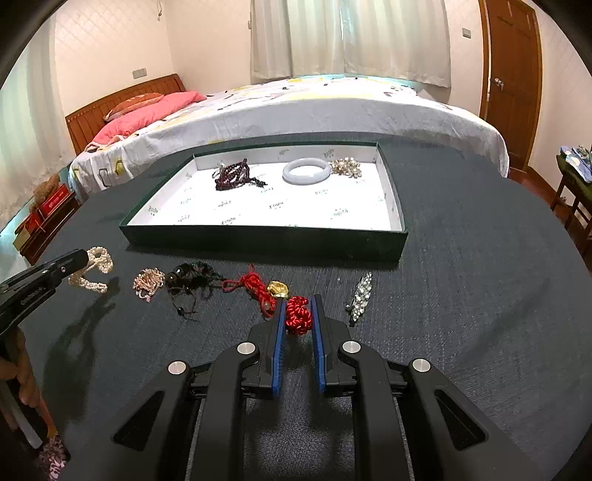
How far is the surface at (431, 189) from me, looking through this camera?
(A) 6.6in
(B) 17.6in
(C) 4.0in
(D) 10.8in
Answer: D
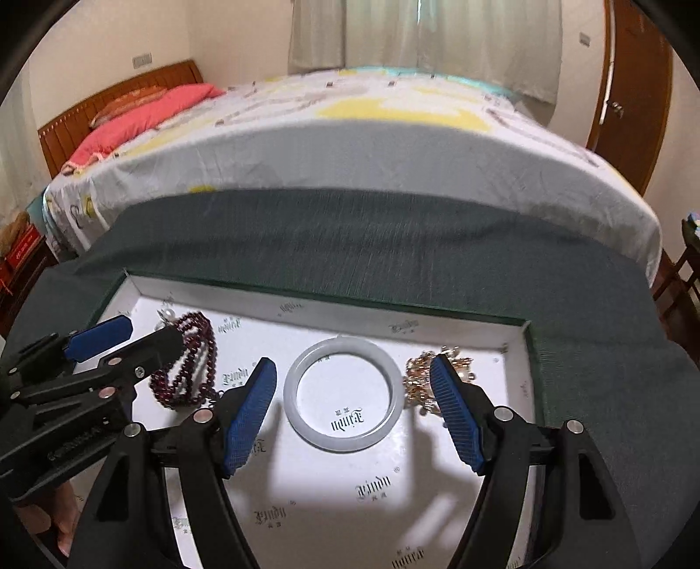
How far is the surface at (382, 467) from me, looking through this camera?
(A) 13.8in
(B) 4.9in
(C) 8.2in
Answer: B
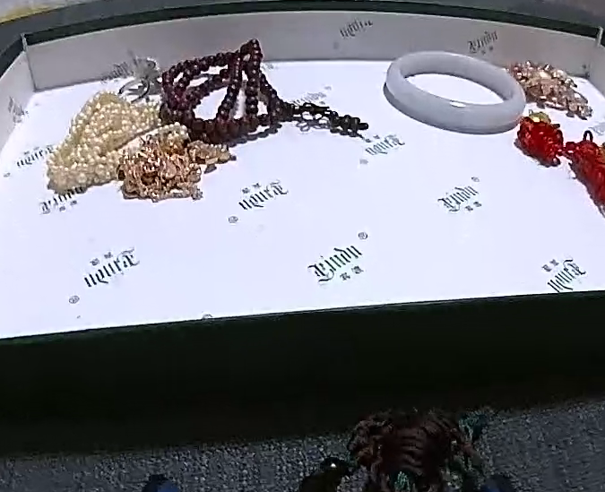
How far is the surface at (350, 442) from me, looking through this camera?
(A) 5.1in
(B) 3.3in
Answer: A
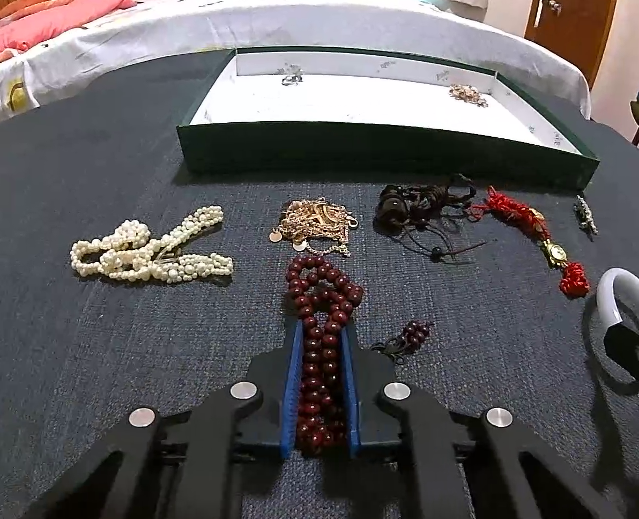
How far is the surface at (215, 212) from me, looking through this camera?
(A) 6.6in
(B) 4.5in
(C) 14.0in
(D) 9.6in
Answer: A
